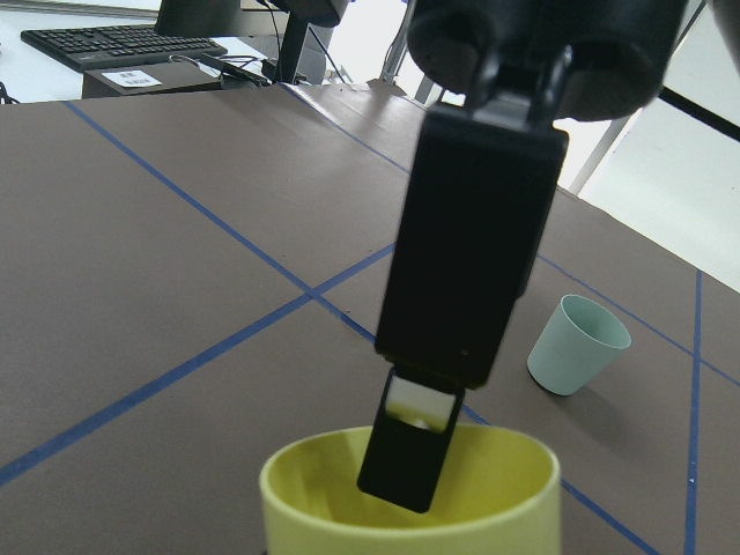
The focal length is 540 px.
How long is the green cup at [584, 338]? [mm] I'd put the green cup at [584, 338] at 101 millimeters.
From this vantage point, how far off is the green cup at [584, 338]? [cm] 50.4 centimeters from the camera.
